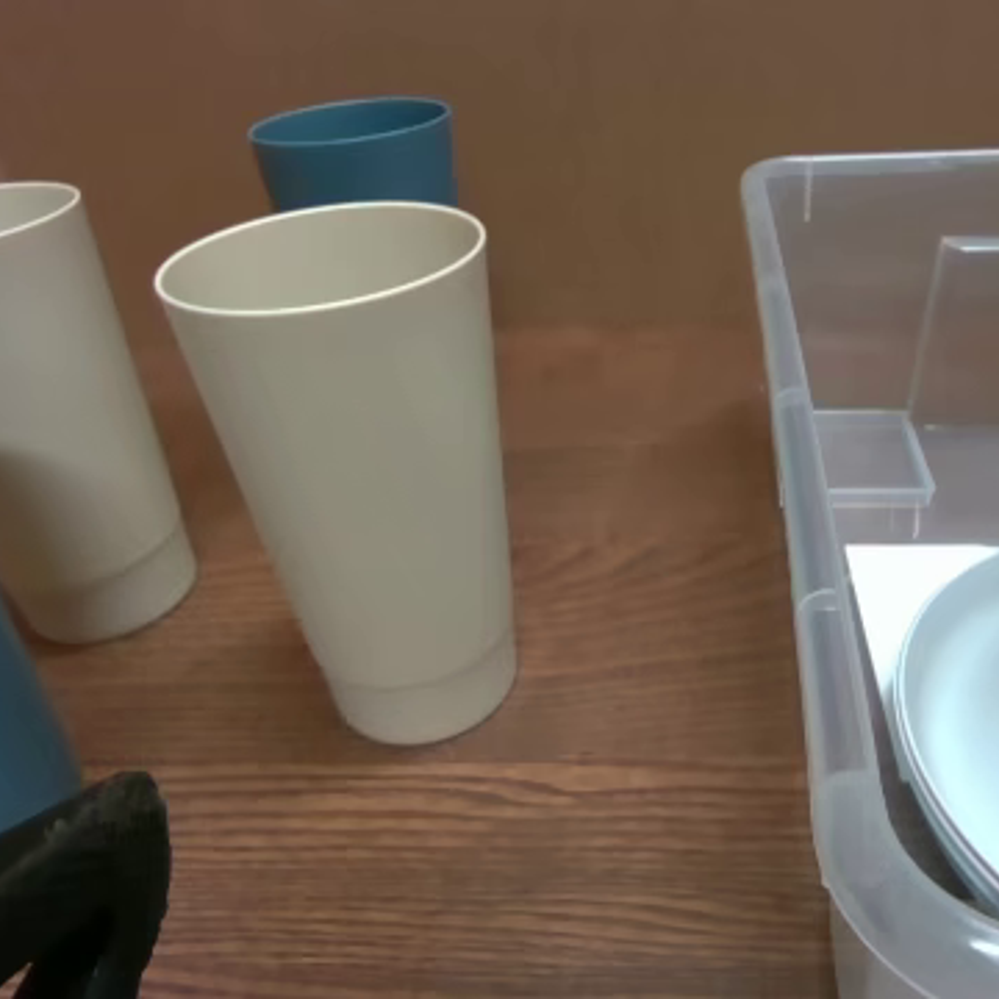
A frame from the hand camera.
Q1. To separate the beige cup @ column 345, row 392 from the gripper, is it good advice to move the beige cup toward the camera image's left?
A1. yes

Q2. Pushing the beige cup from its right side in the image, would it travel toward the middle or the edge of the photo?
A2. the edge

